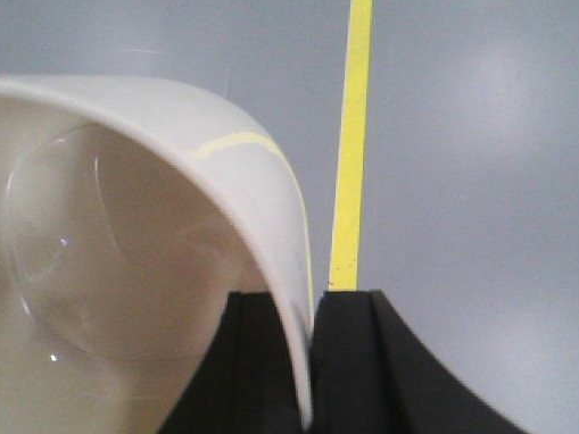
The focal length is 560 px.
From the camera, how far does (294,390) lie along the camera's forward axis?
88mm

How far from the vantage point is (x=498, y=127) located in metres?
1.252

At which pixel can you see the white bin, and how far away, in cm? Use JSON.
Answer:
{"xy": [133, 265], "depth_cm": 19.3}

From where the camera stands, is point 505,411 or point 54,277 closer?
point 54,277

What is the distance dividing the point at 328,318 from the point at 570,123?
1.305 m

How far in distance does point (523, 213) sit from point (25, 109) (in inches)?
45.26

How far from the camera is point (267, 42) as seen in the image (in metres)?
1.442

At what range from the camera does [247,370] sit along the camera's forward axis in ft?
0.297

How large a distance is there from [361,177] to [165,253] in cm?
109.1

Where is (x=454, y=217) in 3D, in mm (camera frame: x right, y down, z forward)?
(347, 1, 1177)

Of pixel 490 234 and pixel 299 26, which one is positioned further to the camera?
pixel 299 26

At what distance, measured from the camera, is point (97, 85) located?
10.7 centimetres

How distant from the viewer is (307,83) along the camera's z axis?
136.8 cm

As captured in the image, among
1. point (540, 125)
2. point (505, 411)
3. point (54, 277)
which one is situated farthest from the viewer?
point (540, 125)

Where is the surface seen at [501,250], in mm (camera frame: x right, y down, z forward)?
(426, 67, 1134)

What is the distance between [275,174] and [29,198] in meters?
0.089

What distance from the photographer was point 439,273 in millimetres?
1132

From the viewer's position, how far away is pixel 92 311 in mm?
193
